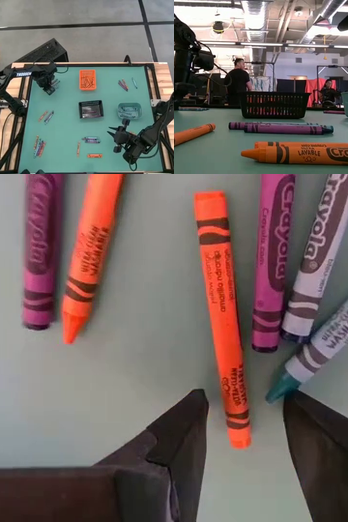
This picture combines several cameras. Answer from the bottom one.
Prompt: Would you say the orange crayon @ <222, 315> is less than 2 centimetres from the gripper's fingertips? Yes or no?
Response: no

